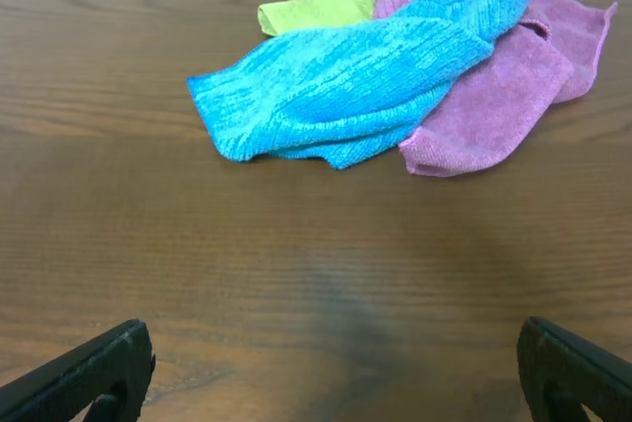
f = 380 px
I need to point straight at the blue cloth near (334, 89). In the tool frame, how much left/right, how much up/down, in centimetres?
Right: 0.2 cm; up: 3.7 cm
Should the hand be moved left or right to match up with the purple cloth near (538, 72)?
Right
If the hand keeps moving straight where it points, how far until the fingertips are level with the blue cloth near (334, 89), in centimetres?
Roughly 20.6 cm
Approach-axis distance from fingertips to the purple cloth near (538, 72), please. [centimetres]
Roughly 26.9 cm
